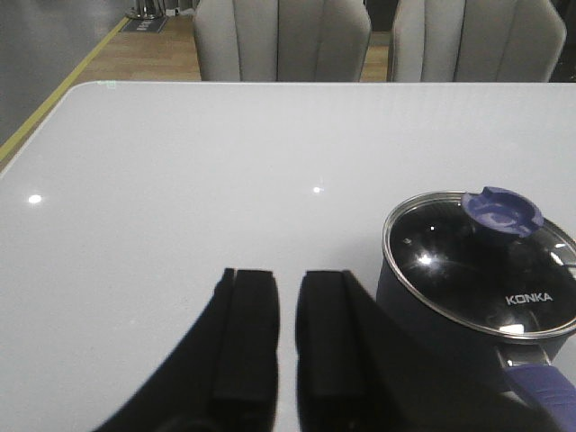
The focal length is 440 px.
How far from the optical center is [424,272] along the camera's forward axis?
354 mm

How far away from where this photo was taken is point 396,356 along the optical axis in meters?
0.08

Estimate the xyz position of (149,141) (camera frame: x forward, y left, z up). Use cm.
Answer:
(67.7, 21.3, 8.3)

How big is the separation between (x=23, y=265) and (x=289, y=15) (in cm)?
101.7

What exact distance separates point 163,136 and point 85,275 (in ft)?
0.95

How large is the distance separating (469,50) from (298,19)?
0.50 metres

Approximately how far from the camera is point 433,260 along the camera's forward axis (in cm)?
36.3

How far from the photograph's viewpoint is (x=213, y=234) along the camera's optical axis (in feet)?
1.70

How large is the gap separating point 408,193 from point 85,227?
405mm

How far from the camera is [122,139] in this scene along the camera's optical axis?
67.9cm

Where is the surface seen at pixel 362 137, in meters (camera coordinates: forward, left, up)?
(0.708, -0.118, 0.094)

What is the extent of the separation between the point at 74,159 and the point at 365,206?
41.3cm

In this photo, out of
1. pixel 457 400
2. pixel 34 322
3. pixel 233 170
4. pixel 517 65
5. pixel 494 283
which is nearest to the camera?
pixel 457 400

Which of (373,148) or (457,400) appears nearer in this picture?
(457,400)

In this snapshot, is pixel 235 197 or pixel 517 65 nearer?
pixel 235 197

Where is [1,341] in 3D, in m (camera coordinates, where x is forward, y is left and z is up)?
(0.397, 0.257, -0.130)

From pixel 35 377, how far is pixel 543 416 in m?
0.41

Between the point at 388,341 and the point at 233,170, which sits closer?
the point at 388,341

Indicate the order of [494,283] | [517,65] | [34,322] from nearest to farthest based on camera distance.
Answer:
[494,283] → [34,322] → [517,65]

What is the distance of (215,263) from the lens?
480mm

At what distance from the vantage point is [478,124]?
0.75 m

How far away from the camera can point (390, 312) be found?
1.277ft

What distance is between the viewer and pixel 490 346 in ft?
1.04
